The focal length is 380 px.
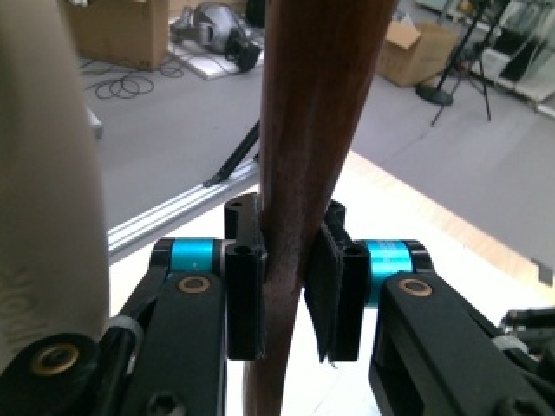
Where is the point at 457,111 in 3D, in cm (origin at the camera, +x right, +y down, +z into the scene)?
(128.2, -69.3, 281.5)

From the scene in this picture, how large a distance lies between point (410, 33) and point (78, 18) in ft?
7.09

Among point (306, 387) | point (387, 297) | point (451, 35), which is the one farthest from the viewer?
point (451, 35)

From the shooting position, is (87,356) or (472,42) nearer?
(87,356)

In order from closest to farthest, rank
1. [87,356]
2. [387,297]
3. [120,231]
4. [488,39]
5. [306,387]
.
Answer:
[87,356] < [387,297] < [306,387] < [120,231] < [488,39]

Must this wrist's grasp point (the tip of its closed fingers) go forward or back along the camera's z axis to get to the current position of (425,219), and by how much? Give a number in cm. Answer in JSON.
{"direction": "forward", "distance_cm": 60.2}

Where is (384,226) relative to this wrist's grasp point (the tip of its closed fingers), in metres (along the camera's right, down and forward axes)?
(0.180, 0.024, 0.545)

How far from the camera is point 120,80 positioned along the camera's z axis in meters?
2.05

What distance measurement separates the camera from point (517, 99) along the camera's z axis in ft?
10.75

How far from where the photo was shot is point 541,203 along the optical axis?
2141 mm

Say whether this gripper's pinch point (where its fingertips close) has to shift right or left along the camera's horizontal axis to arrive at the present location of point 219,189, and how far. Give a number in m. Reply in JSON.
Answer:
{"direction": "left", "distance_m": 0.251}

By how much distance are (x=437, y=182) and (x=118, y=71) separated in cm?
189.0

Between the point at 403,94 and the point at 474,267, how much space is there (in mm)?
2458

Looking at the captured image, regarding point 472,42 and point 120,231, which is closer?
point 120,231

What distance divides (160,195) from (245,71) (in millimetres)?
1329

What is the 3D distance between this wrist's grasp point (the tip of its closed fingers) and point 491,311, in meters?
0.58

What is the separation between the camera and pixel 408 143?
2312 millimetres

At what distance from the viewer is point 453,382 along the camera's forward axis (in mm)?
54

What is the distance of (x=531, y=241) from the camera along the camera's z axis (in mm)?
1871

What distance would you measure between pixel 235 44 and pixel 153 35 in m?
0.55

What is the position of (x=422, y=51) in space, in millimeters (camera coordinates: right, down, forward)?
(1027, -1123, 2775)

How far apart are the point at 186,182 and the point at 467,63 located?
2730mm

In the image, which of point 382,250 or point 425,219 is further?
point 425,219

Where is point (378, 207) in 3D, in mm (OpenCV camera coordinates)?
(180, -1, 696)

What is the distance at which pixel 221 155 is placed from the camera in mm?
1785

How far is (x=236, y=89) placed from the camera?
2.29 meters

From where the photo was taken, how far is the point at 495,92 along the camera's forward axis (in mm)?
3280
